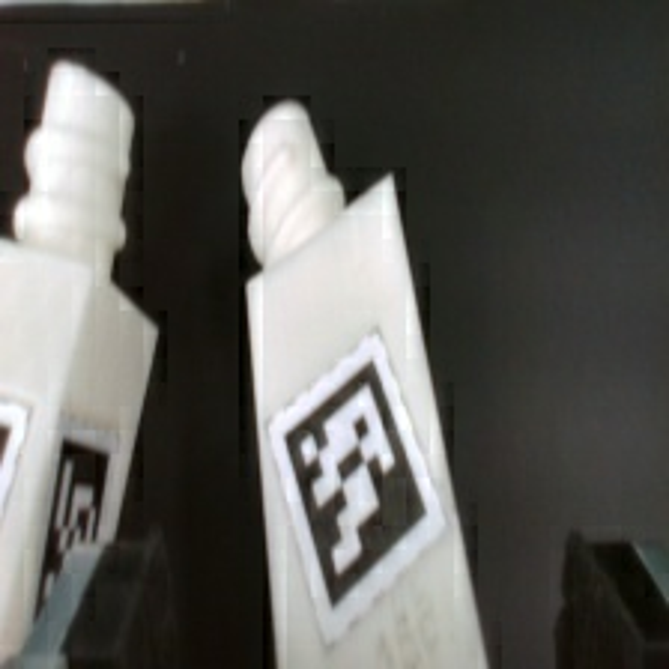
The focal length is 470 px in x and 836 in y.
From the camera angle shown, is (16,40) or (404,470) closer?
(404,470)

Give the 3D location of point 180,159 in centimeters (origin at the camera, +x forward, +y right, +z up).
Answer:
(14.7, -4.9, 3.0)

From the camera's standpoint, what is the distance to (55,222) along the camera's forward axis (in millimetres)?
104

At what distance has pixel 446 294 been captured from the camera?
13.7 cm

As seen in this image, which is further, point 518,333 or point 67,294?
point 518,333

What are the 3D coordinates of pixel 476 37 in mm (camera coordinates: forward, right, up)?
(162, 47, 56)

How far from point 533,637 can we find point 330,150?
9.5 centimetres

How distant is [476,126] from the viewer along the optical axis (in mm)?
153

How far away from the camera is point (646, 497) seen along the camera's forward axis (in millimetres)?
123

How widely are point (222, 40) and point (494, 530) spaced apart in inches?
4.77

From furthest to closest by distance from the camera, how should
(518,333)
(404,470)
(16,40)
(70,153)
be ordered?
1. (16,40)
2. (518,333)
3. (70,153)
4. (404,470)

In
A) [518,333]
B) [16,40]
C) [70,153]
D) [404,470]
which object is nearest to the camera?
[404,470]

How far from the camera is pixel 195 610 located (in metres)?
0.113

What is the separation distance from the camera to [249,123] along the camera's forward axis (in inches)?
5.93

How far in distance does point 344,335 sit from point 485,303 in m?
0.059

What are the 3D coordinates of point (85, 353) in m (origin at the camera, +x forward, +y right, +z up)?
(0.099, -0.053, -0.003)

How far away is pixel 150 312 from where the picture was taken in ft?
0.436

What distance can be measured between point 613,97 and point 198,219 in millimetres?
137

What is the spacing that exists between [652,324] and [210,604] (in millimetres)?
129

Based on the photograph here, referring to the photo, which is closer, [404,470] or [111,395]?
[404,470]

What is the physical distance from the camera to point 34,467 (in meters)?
0.089

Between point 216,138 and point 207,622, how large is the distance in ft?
0.269

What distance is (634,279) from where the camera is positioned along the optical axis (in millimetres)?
140
